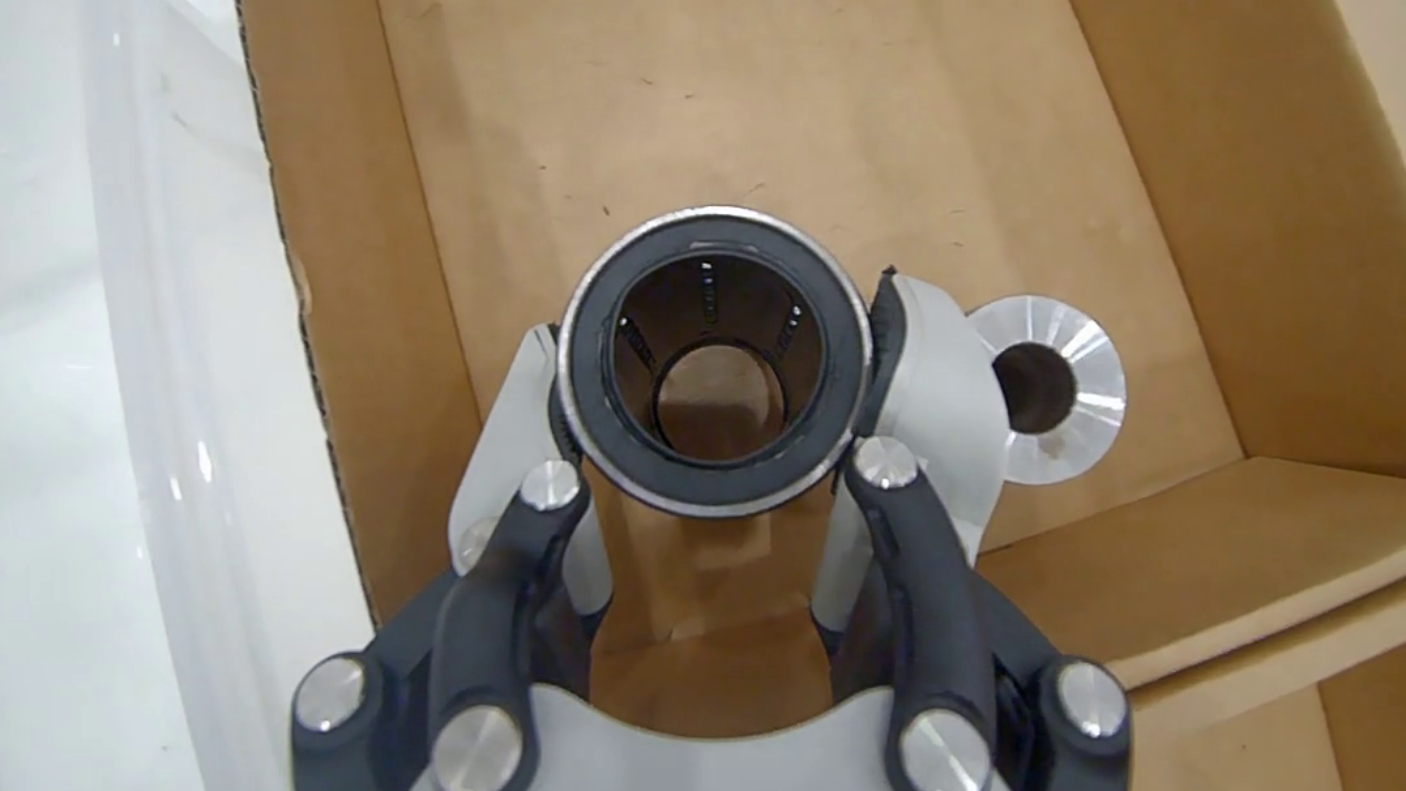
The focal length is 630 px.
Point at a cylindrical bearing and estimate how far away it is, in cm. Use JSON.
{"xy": [683, 401], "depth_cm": 17.1}
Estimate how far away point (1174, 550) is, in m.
0.132
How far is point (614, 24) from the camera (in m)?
0.183
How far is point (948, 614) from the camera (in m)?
0.070
